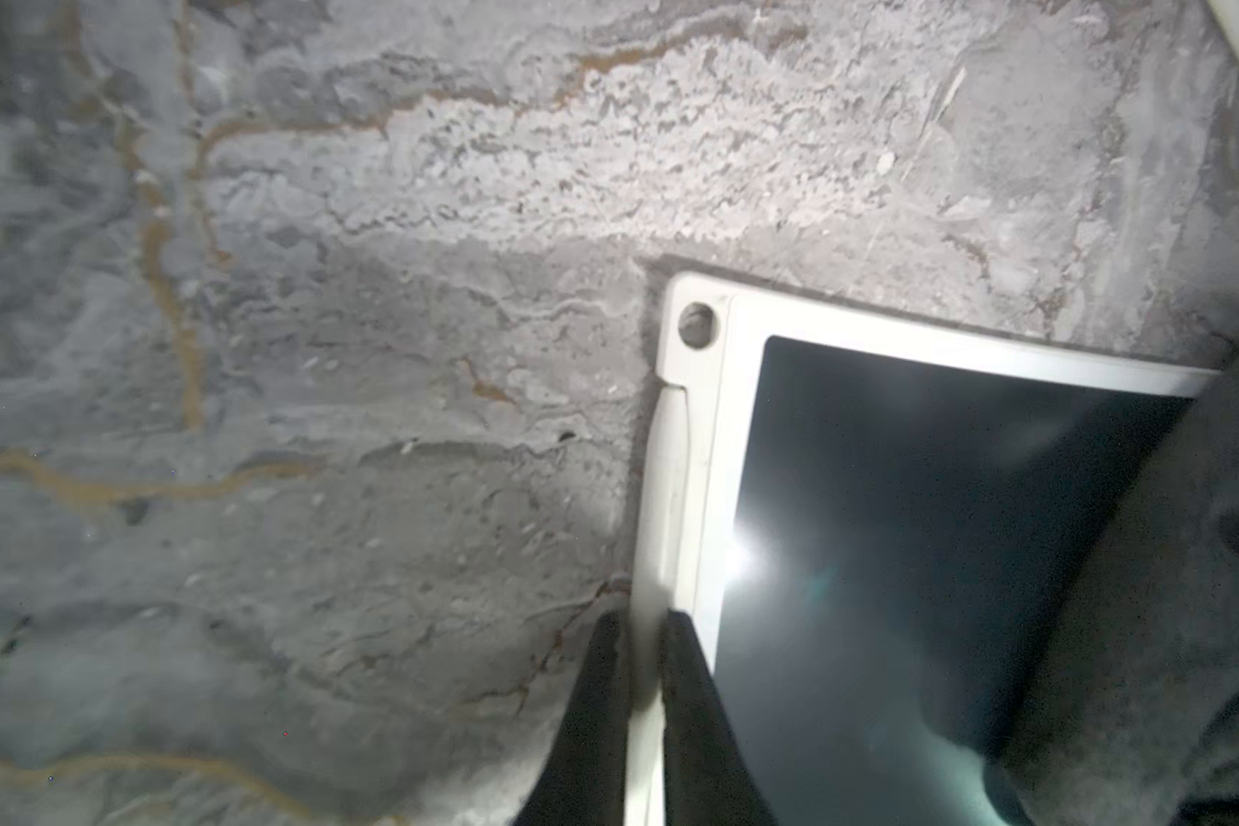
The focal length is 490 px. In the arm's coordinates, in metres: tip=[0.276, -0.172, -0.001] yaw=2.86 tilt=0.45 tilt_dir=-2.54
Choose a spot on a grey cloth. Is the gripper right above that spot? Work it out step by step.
Grey cloth: pixel (1182, 716)
Going straight down, the gripper lands at: (649, 649)
Offset right in the image ≈ 0.131 m
Offset up in the image ≈ -0.032 m
Image right, in the arm's axes = (cos(yaw), sin(yaw)) = (cos(2.86), sin(2.86)) = (-0.961, 0.278)
Image up, in the arm's axes = (-sin(yaw), cos(yaw)) = (-0.278, -0.961)
Move = offset right · image right + offset up · image up = 0.131 · (-0.961, 0.278) + (-0.032) · (-0.278, -0.961) = (-0.117, 0.067) m
Goal = tip + move = (0.276, -0.172) + (-0.117, 0.067) = (0.159, -0.105) m
Distance to move = √((-0.117)² + 0.067²) = 0.135 m
Lined up (within 0.02 m)? 0.135 ≥ 0.02, so no
